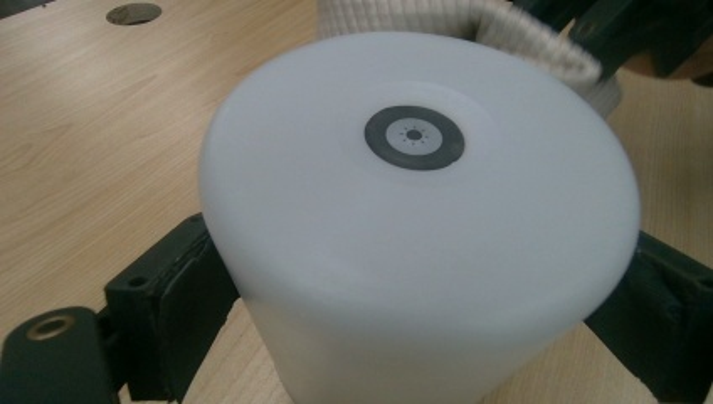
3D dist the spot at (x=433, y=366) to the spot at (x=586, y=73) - 99 millimetres
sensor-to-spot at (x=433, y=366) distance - 50 millimetres
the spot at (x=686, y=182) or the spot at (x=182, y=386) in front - the spot at (x=182, y=386)
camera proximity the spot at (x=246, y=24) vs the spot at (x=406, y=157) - the spot at (x=406, y=157)
